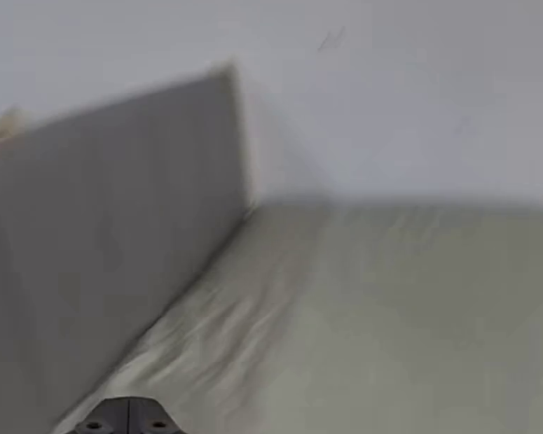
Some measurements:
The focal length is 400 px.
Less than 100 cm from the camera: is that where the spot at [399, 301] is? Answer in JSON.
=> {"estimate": true}
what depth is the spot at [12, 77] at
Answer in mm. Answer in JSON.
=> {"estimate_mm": 1207}
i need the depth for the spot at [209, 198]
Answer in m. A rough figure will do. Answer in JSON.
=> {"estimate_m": 0.84}
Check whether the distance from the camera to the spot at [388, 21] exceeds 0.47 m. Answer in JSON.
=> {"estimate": true}
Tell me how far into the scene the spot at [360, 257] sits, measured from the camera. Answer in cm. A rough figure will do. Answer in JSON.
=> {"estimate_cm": 82}
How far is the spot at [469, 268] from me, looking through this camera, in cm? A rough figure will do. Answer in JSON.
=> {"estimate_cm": 74}
